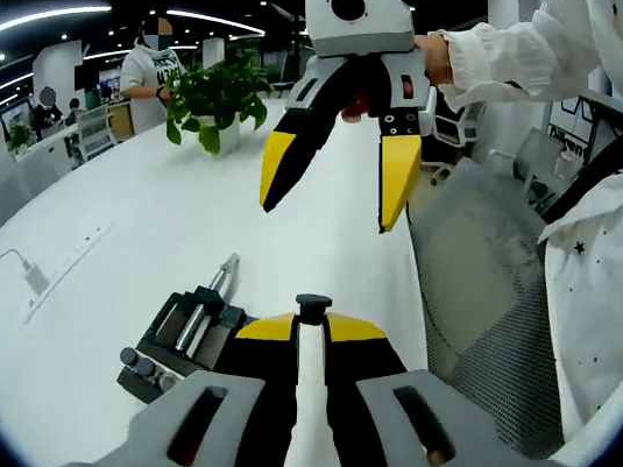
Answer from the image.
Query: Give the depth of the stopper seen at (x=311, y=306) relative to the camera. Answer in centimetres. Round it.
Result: 12
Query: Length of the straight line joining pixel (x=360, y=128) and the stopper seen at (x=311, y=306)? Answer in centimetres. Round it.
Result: 107
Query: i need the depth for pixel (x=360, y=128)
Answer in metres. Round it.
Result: 1.03
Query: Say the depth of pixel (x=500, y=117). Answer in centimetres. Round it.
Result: 174
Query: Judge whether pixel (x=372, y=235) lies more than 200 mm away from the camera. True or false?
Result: True.
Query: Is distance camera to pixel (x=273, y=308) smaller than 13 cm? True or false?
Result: False.
